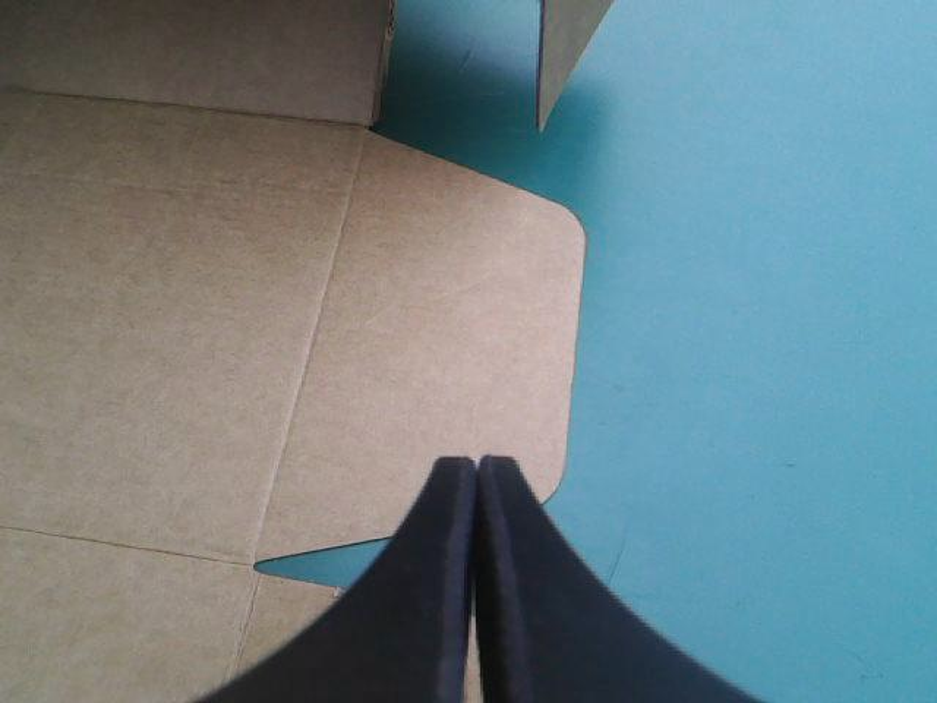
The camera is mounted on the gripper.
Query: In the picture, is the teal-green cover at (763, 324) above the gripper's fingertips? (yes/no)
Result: Yes.
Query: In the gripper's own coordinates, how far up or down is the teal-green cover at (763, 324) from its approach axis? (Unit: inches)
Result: 1 down
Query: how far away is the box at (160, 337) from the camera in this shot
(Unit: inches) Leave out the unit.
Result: 11
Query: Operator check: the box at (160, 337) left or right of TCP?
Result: left
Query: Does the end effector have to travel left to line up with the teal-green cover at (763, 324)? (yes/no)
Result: No.
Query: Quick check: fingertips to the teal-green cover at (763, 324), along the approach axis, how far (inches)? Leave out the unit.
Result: 6
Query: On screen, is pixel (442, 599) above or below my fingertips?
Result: Below.
